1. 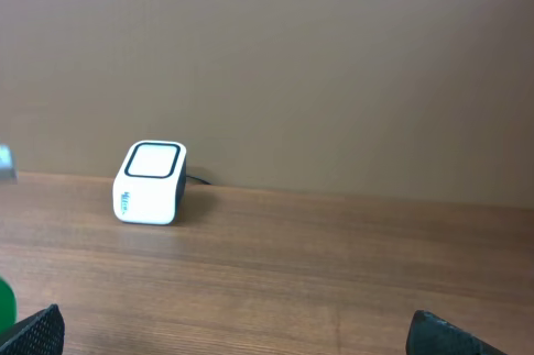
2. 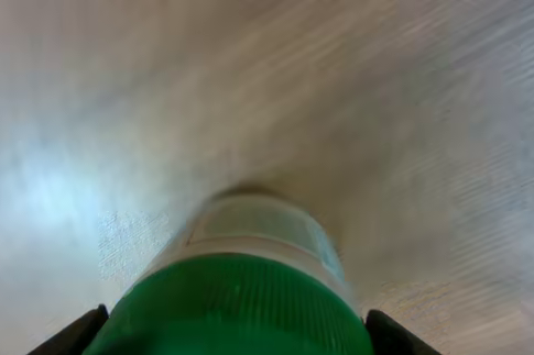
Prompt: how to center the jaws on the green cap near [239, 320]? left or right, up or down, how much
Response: Right by 1 millimeter / up by 24 millimeters

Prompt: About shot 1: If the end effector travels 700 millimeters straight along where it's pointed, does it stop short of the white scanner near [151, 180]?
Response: No

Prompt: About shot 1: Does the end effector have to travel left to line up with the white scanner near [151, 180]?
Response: Yes

